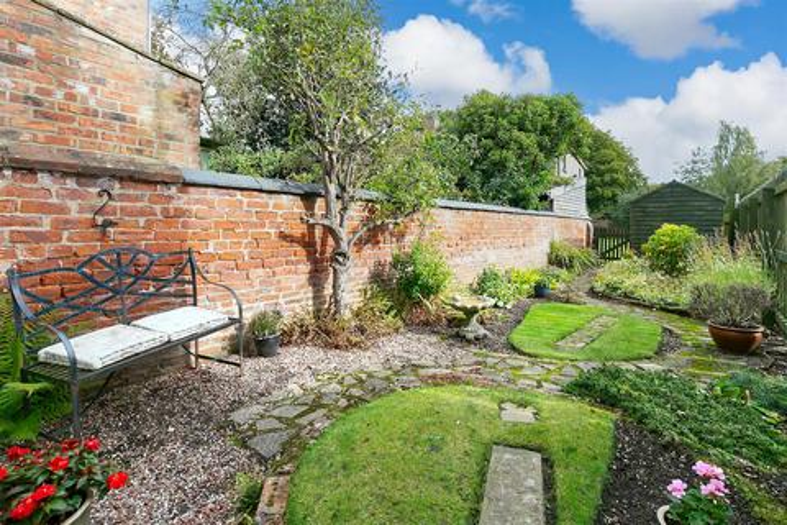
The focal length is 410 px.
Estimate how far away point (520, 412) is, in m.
2.707
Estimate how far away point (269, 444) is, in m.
2.510
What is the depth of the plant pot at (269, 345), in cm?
414.8
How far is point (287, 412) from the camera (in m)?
2.947
